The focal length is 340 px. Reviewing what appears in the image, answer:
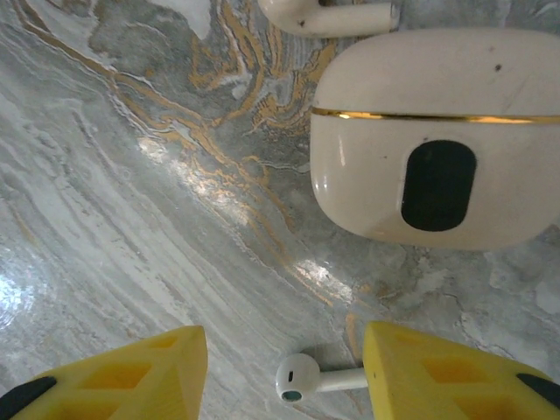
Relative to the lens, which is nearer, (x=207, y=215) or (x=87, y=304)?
(x=207, y=215)

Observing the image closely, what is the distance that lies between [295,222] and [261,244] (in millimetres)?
14

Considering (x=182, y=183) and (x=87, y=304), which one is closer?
(x=182, y=183)

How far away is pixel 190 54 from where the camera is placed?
9.3cm

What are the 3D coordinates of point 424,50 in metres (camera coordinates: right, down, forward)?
(0.026, -0.029, 0.062)

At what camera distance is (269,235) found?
107 mm

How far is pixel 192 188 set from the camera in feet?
0.356

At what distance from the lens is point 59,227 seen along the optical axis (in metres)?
0.131

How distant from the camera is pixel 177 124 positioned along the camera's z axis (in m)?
0.102

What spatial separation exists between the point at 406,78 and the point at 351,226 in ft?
0.108

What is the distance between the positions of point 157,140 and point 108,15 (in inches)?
1.43

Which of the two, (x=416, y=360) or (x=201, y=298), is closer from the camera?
(x=416, y=360)

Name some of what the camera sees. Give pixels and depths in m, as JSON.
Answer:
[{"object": "white earbud", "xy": [302, 378], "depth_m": 0.114}, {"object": "closed cream pod", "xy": [437, 140], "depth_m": 0.063}]

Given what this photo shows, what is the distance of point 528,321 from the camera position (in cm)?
9.5

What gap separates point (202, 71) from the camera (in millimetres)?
94

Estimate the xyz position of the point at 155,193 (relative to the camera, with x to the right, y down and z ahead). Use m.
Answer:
(-0.042, -0.005, 0.113)

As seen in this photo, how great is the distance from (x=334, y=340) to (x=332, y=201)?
2.36 inches

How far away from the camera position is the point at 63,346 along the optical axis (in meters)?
0.158
